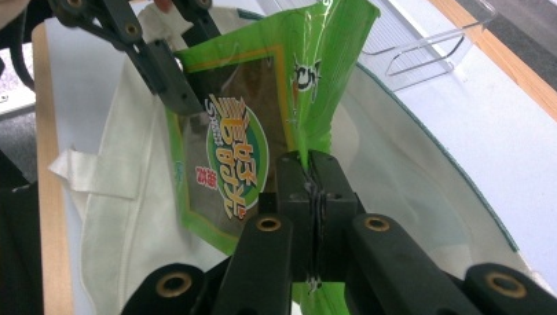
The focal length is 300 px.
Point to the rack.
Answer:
(427, 50)

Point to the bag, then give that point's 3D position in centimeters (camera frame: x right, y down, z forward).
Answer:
[125,220], at (-10.0, 4.1, 19.4)

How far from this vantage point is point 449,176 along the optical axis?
0.482 feet

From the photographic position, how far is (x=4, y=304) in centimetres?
34.5

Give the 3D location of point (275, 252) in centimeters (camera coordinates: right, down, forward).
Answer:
(-0.1, 1.9, 6.1)

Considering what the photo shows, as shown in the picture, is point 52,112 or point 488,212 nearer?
point 488,212

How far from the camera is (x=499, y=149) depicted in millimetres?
306

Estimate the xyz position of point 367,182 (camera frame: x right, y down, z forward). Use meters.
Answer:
(0.071, 0.020, 0.239)

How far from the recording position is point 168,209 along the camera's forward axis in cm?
21.4

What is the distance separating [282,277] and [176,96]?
117 millimetres

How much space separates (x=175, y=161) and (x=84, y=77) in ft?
0.815

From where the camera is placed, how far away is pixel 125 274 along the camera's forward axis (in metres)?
0.189

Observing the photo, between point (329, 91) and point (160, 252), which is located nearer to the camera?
point (329, 91)

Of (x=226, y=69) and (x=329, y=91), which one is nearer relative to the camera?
(x=329, y=91)

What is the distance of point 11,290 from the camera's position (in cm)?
35.1

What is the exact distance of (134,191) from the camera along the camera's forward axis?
19.9 cm

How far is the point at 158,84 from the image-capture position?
151mm

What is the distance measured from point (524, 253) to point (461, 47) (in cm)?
21.6

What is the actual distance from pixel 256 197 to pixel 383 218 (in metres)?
0.075
